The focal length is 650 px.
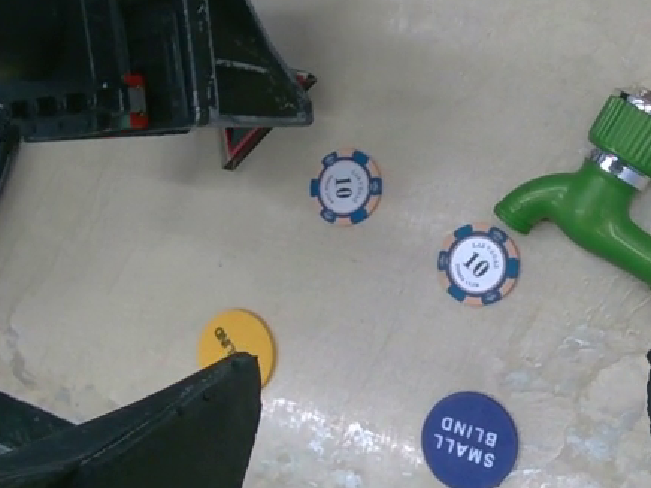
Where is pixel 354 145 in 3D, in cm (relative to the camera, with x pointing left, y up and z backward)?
(-1.6, 5.2, -34.5)

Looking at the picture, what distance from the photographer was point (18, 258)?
1.464ft

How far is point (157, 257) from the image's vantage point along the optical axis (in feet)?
1.305

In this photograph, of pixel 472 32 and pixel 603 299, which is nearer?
pixel 603 299

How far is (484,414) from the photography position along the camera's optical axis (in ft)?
0.986

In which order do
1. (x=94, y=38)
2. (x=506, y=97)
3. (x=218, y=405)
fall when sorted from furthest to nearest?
1. (x=506, y=97)
2. (x=94, y=38)
3. (x=218, y=405)

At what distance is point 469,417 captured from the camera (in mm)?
304

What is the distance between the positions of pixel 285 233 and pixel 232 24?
0.388 feet

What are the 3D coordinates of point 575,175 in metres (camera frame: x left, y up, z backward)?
(-0.110, 0.031, -0.271)

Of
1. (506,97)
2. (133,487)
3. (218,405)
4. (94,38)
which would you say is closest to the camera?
(133,487)

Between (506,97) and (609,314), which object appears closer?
(609,314)

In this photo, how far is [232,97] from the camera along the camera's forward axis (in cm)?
28.2

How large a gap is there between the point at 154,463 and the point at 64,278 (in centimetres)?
35.1

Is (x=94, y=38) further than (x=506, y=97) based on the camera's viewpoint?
No

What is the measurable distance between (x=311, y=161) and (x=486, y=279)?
0.115 m

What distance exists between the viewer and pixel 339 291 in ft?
1.125

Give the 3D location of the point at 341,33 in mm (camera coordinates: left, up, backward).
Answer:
(-10, 112, -354)

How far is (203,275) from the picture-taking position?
383mm

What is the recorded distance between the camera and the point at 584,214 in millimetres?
266

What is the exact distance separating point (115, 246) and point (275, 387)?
13.3 cm

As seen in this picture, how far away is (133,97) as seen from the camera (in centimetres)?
25.8

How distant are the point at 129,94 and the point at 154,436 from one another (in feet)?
0.593

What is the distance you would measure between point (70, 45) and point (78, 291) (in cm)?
20.0
